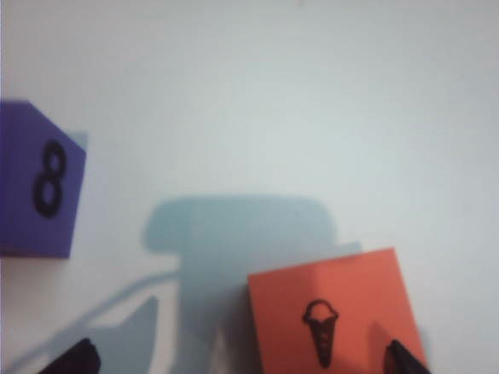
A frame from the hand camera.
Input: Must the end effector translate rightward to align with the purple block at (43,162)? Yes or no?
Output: no
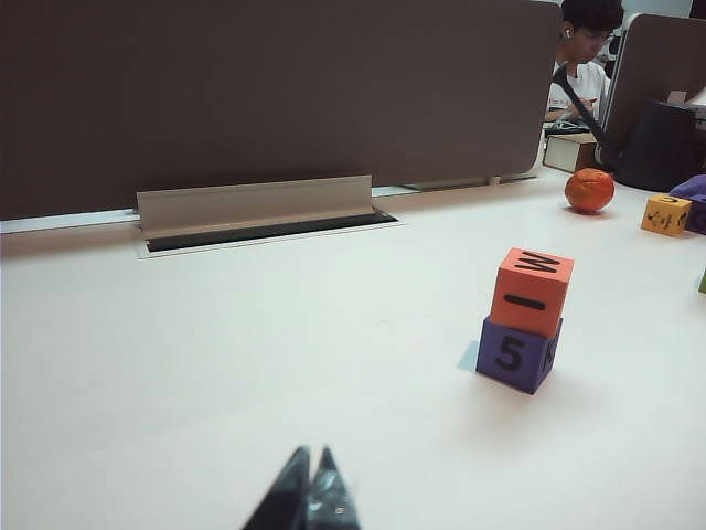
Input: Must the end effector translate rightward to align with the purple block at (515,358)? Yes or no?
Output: yes
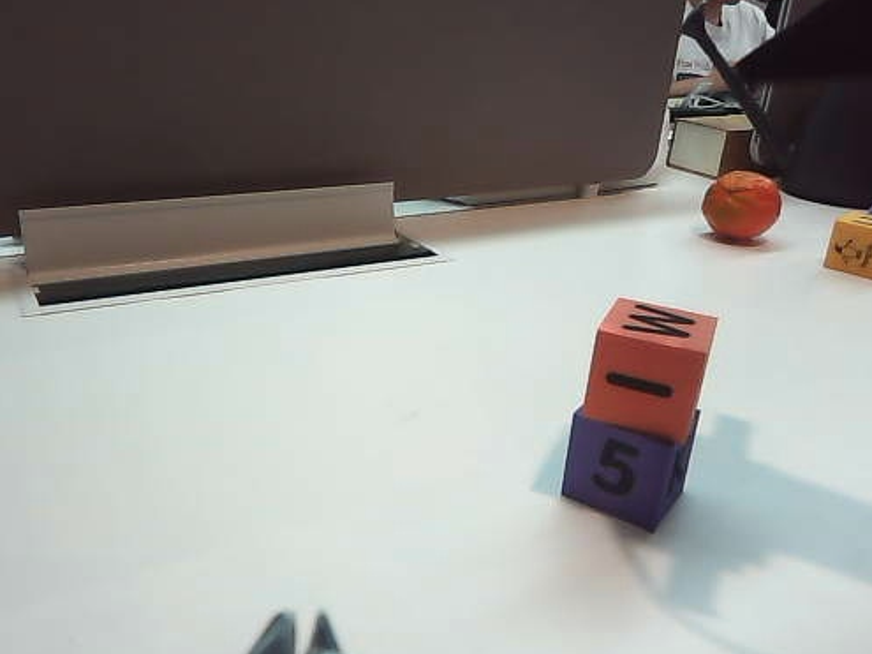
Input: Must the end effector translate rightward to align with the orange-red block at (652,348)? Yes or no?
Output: yes
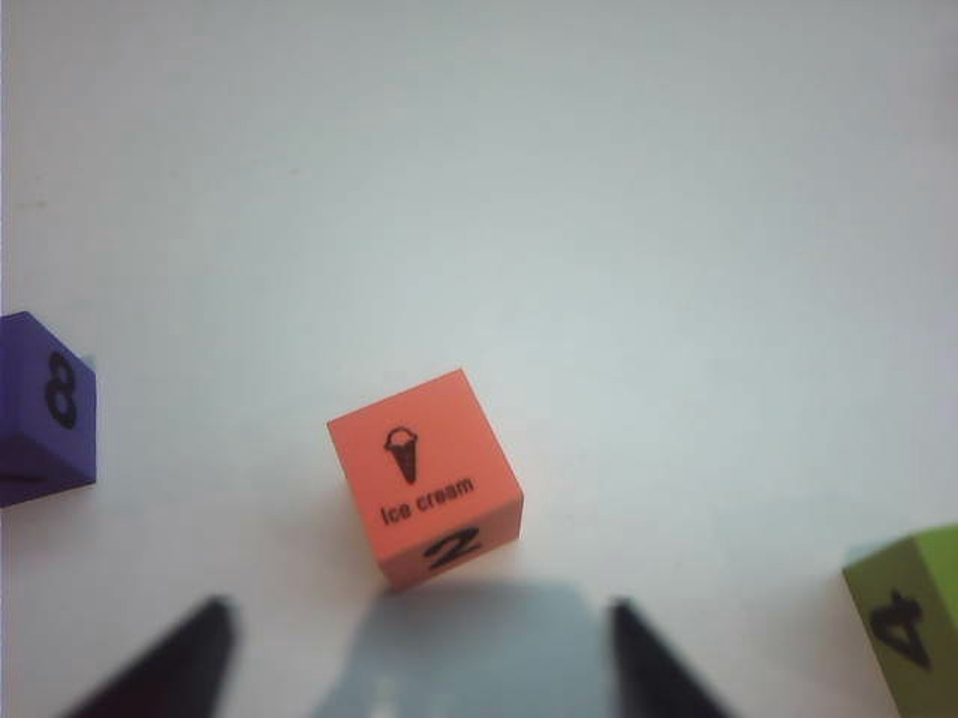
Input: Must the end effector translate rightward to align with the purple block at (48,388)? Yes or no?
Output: no
